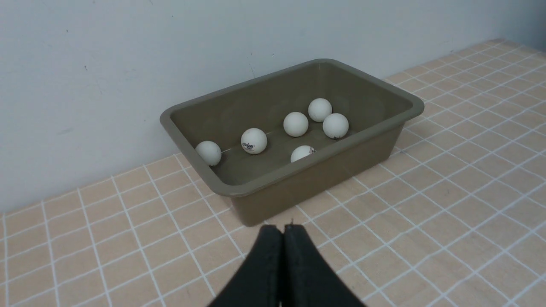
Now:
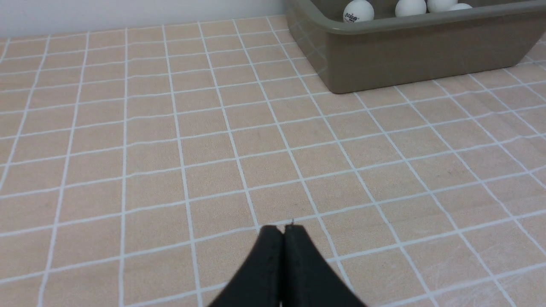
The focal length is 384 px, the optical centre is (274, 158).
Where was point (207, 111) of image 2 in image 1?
[137, 280]
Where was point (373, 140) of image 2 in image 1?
hidden
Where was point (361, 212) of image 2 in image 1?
out of view
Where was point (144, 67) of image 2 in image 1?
[68, 243]
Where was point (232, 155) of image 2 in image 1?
out of view
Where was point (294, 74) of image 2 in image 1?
[210, 213]
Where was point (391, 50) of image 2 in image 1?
[283, 189]
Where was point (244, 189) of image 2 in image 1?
out of view
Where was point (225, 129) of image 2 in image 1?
[156, 297]
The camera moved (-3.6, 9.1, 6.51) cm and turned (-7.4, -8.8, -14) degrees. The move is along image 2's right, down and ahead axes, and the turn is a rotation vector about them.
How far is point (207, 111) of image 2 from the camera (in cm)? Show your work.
Same point in image 1: (137, 280)
Lens distortion: small
Corrected for the turn = (137, 280) rotated by (7.4, 8.8, 14) degrees = (185, 197)
Disparity in y = 197 - 111 = 86 px
Pixels from centre = 197 - 158 = 39 px
Depth = (focal length * move down - pixels from centre * move ahead) / disparity = (384 * 9.1 - 39 * 6.51) / 86 = (3494.4 - 253.89) / 86 = 3240.51 / 86 = 37.7 cm
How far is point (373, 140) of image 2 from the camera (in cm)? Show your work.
Same point in image 1: hidden, so can't triangulate
Depth ~ 35.5 cm
